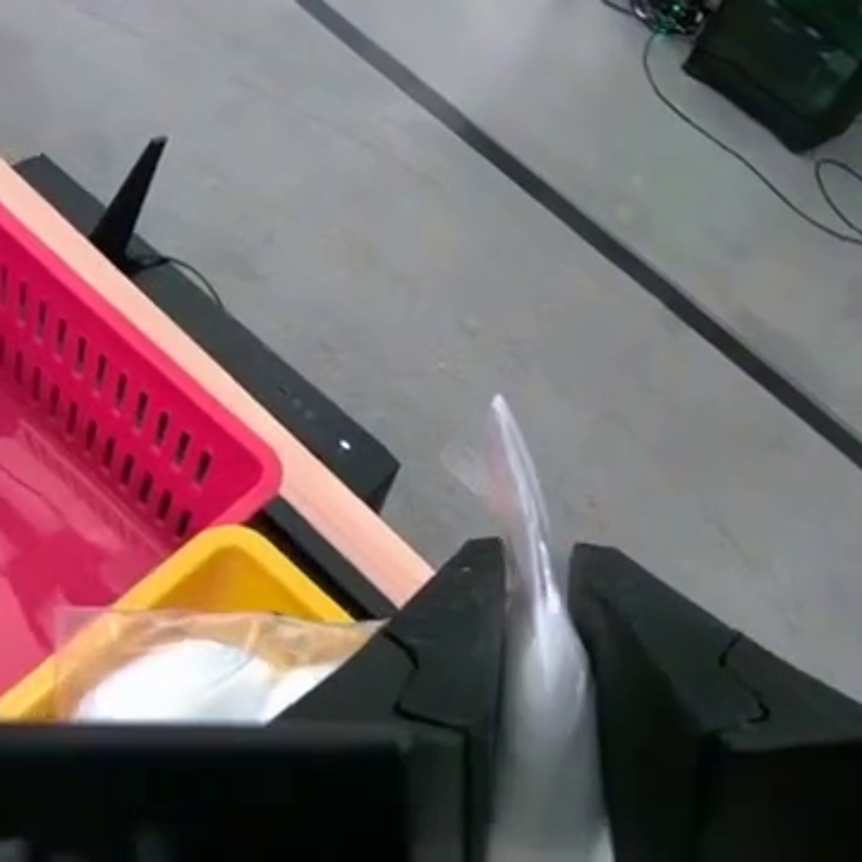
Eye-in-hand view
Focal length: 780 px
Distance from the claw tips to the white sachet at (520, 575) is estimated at 0.012 m.
